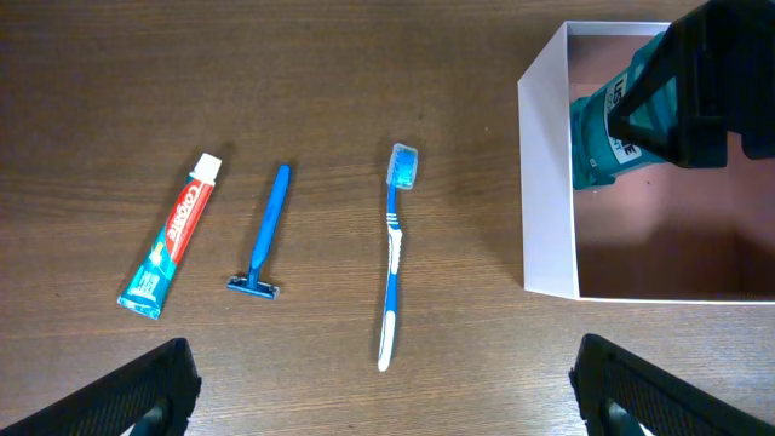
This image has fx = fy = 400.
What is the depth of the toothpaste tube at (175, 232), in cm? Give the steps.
Physical size ≈ 14.1 cm
Edges: (136, 311), (214, 156)
Size in the image = √((214 − 136)² + (311 − 156)²) = 174 px
Depth = focal length × physical size / size in the image = 400 × 14.1 / 174 = 32.4 cm
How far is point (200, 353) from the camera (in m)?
0.327
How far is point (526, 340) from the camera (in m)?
0.333
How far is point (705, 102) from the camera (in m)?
0.163
